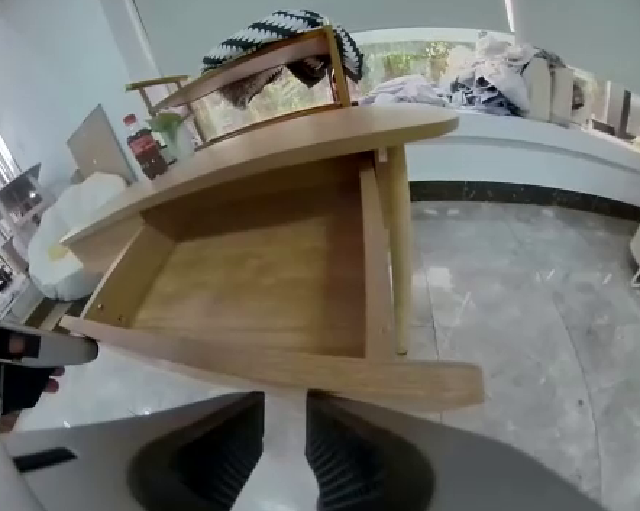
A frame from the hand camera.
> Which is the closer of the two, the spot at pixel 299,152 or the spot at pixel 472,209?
the spot at pixel 299,152
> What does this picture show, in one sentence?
It shows a gripper in front of a light wooden table with an open, empty drawer in a room with a grey tiled floor.
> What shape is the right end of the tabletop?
Rounded
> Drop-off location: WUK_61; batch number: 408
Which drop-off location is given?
The drop-off location is WUK_61.
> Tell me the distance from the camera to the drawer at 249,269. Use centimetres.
26.0 centimetres
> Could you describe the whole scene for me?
A wooden table stands on a grey tiled floor with its empty drawer pulled open, and a bottle of dark drink with a red cap sits on top. Behind it are a wooden chair with a black and white patterned cloth over it and a wide window ledge piled with clothes or fabric. Dark gripper fingers reach in from the bottom of the view.
